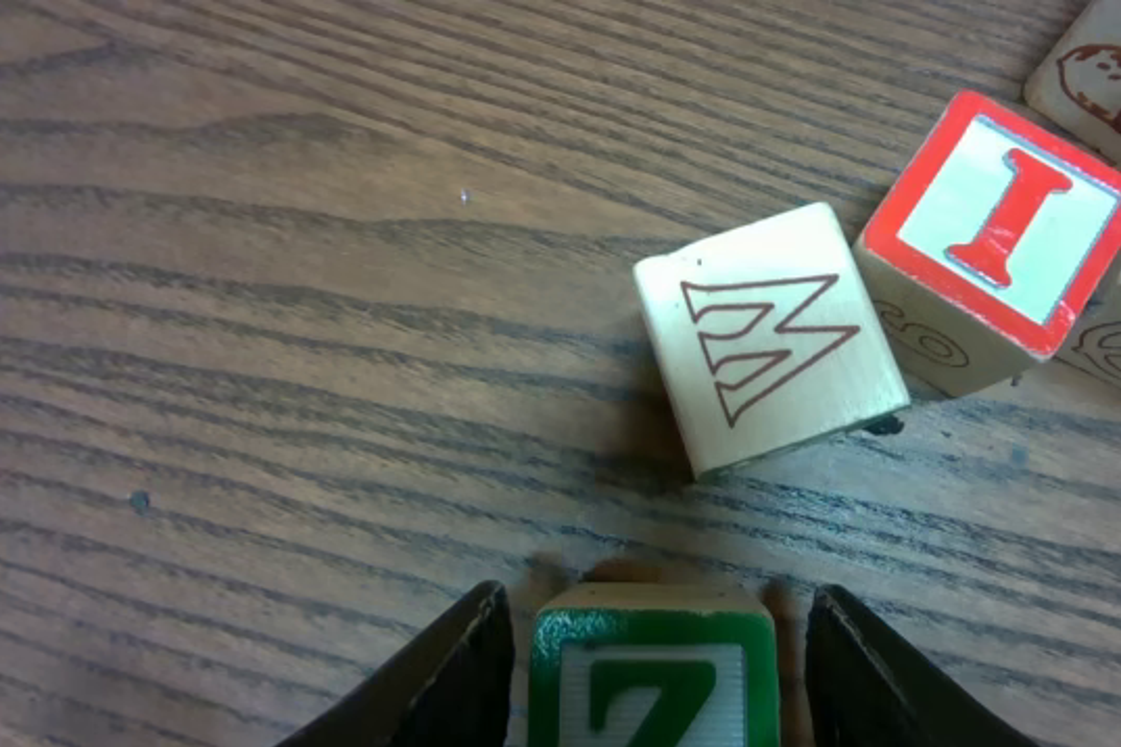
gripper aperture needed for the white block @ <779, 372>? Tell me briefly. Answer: The real-world width of the white block @ <779, 372> is close to 29 mm.
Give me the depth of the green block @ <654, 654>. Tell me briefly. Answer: From where the picture was taken, the green block @ <654, 654> is about 81 mm away.
